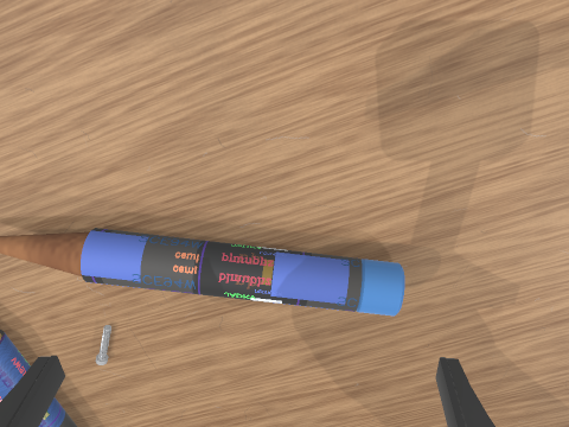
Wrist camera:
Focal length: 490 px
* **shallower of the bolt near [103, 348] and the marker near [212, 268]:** The marker
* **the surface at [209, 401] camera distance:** 22.4 cm
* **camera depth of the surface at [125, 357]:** 21.2 cm
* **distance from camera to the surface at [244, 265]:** 16.3 cm
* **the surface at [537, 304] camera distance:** 18.2 cm
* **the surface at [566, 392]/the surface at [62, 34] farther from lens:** The surface at [566, 392]
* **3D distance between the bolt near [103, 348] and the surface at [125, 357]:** 1.2 cm
